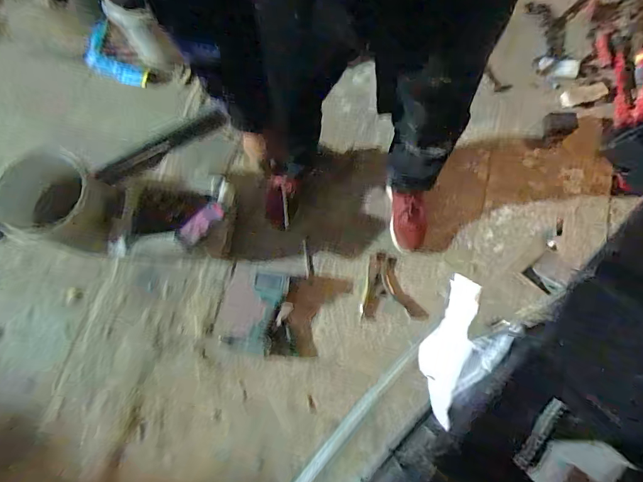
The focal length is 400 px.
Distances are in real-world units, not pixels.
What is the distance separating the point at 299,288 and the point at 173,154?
660 millimetres

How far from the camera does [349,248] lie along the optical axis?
125.9 cm

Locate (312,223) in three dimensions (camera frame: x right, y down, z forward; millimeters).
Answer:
(-31, -56, 1254)

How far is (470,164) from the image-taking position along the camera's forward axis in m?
1.333

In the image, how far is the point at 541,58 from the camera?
56.00 inches

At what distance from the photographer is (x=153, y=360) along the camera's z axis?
1.157 m

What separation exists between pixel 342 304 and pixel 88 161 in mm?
856

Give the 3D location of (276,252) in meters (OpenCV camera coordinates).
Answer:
(-0.136, 0.035, 1.191)

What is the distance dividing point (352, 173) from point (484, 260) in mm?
492

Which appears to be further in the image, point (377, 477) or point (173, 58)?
point (173, 58)

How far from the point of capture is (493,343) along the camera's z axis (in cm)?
35.1

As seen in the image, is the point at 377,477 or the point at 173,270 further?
the point at 173,270

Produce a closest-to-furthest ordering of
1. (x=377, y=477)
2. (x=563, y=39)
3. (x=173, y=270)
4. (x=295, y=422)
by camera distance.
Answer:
1. (x=377, y=477)
2. (x=295, y=422)
3. (x=173, y=270)
4. (x=563, y=39)

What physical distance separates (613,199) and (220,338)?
128.0 centimetres

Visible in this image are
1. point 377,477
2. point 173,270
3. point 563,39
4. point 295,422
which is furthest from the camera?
point 563,39

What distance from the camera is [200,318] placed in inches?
47.00

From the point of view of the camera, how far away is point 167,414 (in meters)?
1.117

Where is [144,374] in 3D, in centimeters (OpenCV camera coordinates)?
(-51.1, 38.3, 114.4)

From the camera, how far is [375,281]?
1212 millimetres

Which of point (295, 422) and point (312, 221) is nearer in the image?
point (295, 422)

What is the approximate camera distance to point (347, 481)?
0.753 m

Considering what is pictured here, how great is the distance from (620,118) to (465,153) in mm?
524

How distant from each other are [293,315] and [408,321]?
332mm
